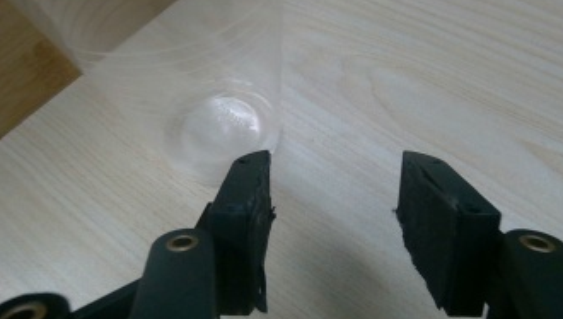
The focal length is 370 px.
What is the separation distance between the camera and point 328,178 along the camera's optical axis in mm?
142

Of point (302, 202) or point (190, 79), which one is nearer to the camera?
point (302, 202)

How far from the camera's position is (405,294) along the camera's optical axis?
0.120 m

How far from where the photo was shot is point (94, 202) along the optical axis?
0.144 m

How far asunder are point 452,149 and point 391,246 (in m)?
0.049

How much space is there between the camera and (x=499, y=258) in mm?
66

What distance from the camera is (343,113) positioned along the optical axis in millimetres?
156

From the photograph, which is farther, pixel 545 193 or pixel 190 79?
pixel 190 79

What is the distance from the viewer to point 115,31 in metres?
0.178

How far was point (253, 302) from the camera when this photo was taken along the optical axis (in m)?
0.076

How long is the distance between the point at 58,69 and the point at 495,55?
19.7 centimetres

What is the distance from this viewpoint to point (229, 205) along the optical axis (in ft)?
0.241

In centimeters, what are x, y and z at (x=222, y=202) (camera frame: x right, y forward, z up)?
(-1.2, 7.5, -0.9)

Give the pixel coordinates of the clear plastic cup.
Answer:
[164,60]

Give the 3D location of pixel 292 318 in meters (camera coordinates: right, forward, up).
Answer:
(0.004, 0.119, -0.051)

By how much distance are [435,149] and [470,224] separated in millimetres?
84

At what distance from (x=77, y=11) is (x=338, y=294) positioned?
0.150 m

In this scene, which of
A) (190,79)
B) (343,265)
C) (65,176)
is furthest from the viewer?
(190,79)
